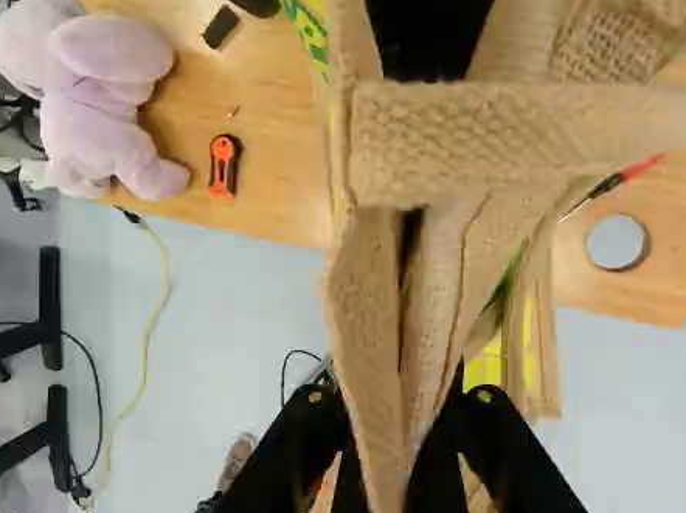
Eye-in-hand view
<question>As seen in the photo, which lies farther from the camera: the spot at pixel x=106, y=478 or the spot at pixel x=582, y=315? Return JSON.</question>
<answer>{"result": "spot at pixel x=106, y=478"}</answer>
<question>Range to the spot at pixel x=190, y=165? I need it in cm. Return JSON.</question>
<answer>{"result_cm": 64.4}</answer>
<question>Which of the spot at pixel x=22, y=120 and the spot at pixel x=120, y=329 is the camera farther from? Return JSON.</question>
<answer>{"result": "spot at pixel x=120, y=329"}</answer>
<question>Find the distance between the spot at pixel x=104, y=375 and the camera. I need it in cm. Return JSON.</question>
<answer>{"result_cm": 186.0}</answer>
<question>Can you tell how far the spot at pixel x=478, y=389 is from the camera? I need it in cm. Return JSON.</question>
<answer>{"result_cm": 12.5}</answer>
